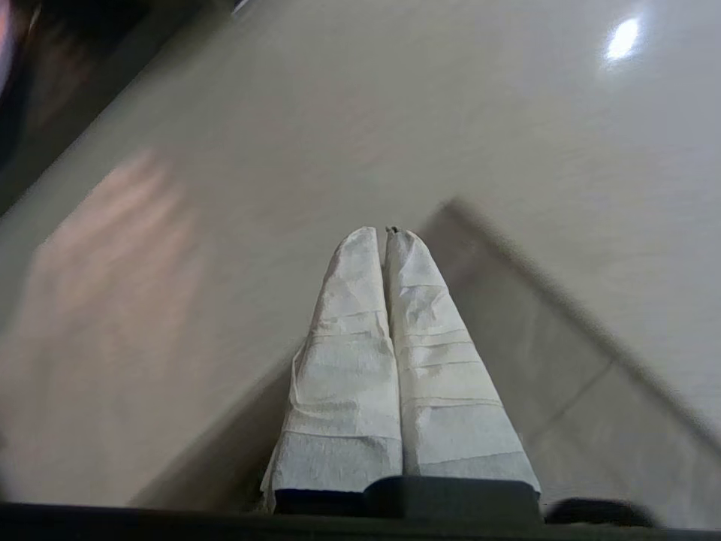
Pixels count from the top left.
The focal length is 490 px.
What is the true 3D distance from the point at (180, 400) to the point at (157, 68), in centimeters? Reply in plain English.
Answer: I'd say 26.7 centimeters.
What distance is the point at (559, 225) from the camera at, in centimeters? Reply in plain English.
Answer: Maybe 33.5 centimeters.
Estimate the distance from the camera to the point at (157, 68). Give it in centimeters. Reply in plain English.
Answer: It's about 38.8 centimeters away.
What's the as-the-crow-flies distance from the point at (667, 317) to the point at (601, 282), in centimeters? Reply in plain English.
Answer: Roughly 4.4 centimeters.
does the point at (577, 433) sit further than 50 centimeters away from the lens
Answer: No
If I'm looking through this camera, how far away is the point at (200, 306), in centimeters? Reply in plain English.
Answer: The depth is 35.8 centimeters.
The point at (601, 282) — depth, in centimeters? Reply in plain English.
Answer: Approximately 32.6 centimeters.
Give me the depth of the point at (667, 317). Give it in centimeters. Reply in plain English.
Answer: Somewhere near 31.7 centimeters.
